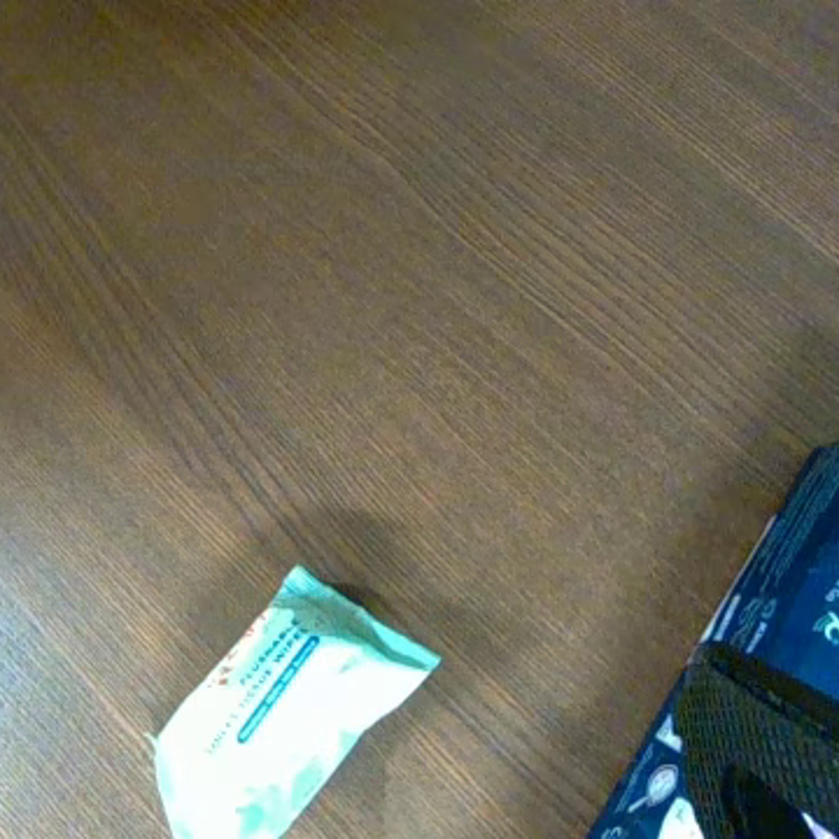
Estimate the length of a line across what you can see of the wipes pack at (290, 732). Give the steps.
True size ≈ 6.1 cm
Edges: (214, 669), (334, 769)
Size in the image = √((334 - 214)² + (769 - 669)²) = 156 px
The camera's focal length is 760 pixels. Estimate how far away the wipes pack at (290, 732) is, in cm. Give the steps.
Depth = focal length · true size / size in the image = 760 · 6.1 / 156 = 29.7 cm
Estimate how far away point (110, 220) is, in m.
0.39
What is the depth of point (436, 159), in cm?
37.5
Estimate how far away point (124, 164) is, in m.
0.39
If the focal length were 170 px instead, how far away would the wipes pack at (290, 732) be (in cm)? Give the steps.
Depth = focal length · true size / size in the image = 170 · 6.1 / 156 = 6.6 cm
